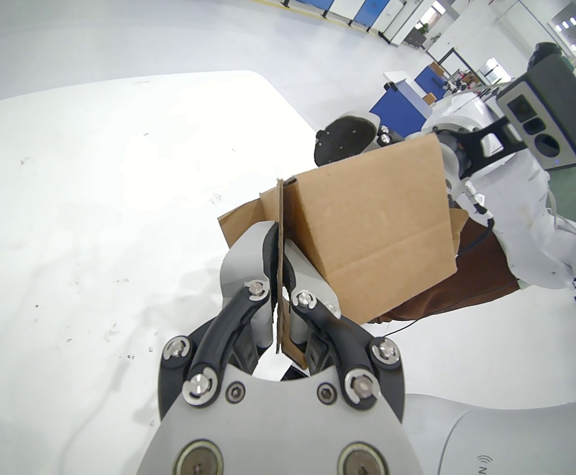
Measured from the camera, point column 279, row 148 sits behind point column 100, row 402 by 31 centimeters.
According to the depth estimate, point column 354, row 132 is 17 centimeters from the camera.
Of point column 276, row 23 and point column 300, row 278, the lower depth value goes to point column 300, row 278.
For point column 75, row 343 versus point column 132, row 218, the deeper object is point column 132, row 218.
